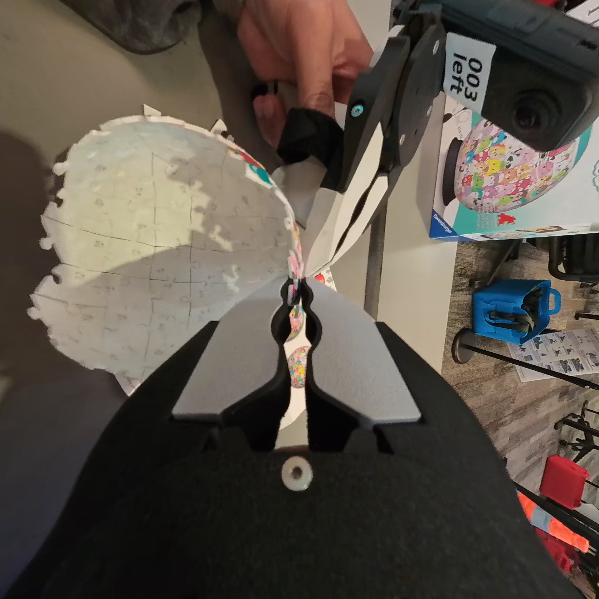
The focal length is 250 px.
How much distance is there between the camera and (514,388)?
2.187m

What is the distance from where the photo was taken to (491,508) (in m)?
0.048

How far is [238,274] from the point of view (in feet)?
0.637

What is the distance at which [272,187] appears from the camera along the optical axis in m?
0.116

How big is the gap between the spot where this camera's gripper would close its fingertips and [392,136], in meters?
0.104

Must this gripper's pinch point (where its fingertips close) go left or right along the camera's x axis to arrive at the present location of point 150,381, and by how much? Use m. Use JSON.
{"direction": "left", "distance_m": 0.042}

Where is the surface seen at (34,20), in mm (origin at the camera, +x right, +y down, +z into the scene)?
(-154, -162, 146)

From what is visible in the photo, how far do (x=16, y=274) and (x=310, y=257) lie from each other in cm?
18.2

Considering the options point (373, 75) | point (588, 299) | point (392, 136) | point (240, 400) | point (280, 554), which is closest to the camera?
point (280, 554)

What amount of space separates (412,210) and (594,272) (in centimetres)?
140.9

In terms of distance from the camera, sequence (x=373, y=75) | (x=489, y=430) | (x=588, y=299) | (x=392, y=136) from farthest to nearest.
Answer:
(x=588, y=299), (x=489, y=430), (x=392, y=136), (x=373, y=75)

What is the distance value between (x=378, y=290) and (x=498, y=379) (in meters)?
2.355

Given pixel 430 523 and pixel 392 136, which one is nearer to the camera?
pixel 430 523

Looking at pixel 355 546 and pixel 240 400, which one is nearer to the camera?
pixel 355 546

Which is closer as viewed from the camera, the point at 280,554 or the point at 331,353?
the point at 280,554

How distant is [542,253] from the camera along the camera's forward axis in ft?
6.998

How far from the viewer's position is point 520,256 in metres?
1.942

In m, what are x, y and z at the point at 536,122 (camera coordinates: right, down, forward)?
(0.123, -0.091, 0.130)

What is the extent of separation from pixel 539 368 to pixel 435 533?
1.806 metres

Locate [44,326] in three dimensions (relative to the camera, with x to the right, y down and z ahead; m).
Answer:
(-0.168, 0.018, 0.166)

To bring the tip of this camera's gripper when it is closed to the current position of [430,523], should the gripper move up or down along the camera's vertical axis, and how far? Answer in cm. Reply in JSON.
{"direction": "down", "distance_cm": 4.9}

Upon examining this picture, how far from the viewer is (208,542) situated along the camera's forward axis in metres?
0.041

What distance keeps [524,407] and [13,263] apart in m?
3.352

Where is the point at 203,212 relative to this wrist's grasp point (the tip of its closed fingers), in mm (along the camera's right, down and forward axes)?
(-62, -46, 20)

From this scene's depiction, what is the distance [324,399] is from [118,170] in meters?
0.144

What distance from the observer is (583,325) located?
291.9 centimetres

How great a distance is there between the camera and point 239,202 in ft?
0.477
